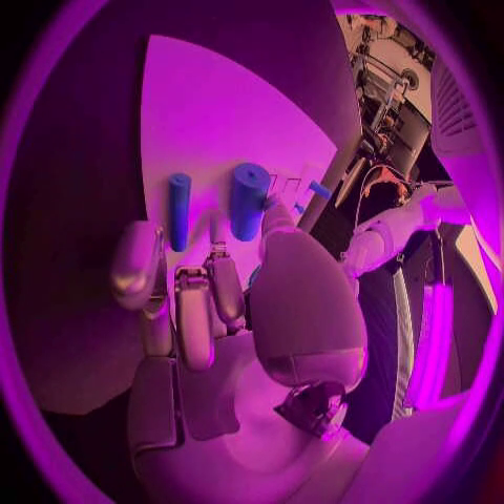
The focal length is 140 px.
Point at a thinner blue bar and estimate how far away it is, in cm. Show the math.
Position in the image: (181, 209)
Endpoints: (179, 173), (179, 251)
Size in the image = 251 - 173 = 78 px
Physical size ≈ 4.9 cm
Depth = focal length · physical size / size in the image = 140 · 4.9 / 78 = 8.8 cm
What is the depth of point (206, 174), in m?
0.104
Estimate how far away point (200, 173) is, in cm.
9.9
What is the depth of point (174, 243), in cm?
10.2
